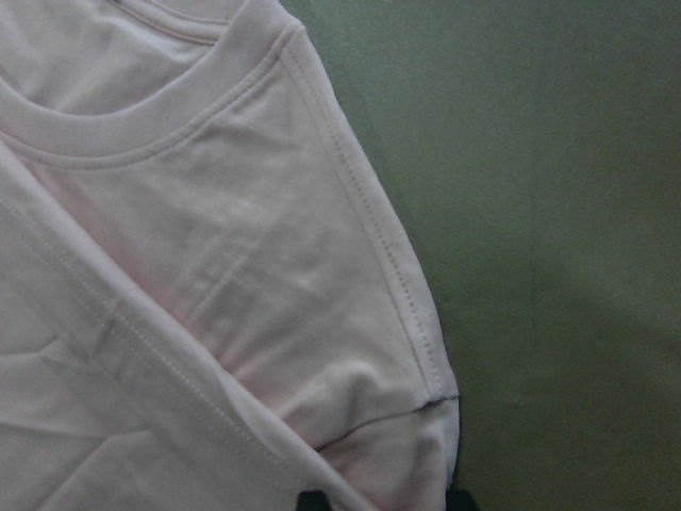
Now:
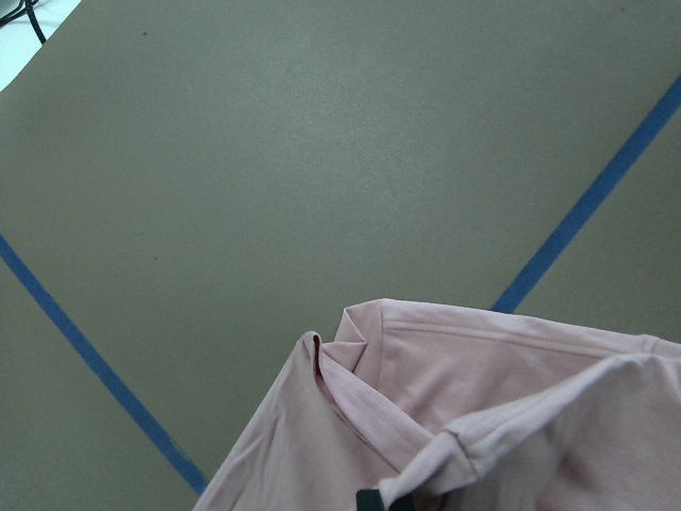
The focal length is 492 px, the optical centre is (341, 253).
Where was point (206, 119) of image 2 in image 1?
out of view
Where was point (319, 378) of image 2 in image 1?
out of view
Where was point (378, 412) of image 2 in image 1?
out of view
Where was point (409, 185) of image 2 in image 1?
out of view
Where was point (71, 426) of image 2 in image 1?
out of view
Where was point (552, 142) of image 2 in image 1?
out of view
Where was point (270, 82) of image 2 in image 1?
out of view
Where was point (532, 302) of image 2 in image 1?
out of view
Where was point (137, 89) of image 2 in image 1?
out of view
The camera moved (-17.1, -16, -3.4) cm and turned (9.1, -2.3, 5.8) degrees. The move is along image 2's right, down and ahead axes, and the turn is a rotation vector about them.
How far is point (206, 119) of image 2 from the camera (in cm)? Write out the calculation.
In image 1: out of view, so can't triangulate
Depth: about 33.6 cm
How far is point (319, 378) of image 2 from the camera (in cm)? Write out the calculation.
In image 1: out of view, so can't triangulate
Depth: about 27.5 cm
